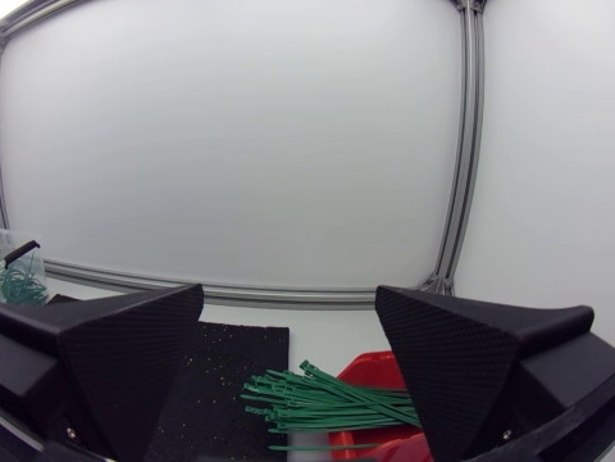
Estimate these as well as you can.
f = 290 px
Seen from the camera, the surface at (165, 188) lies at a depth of 579 mm.
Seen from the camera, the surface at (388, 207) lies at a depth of 618 mm.
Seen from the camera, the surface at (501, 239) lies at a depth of 468 mm.
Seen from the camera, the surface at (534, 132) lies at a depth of 356 mm.
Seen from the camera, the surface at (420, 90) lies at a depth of 527 mm.
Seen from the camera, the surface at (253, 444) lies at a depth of 311 mm.
